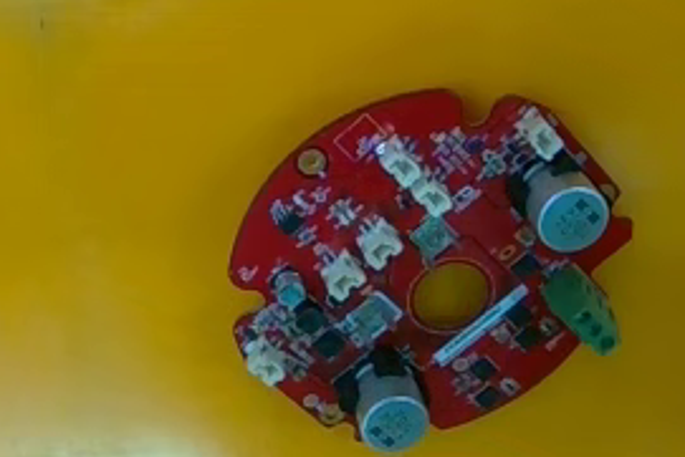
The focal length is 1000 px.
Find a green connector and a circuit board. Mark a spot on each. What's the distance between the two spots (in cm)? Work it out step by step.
Green connector: at (569, 296), depth ≈ 23.1 cm
Circuit board: at (337, 251), depth ≈ 22.6 cm
Gap across the image ≈ 5.5 cm
Depth gap = 23.1 − 22.6 = 0.5 cm
Total distance = √(gap across the image² + depth gap²) = √(5.5² + 0.5²) = 5.5 cm
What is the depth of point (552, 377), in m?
0.250
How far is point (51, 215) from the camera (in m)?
0.233
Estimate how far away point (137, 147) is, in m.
0.229
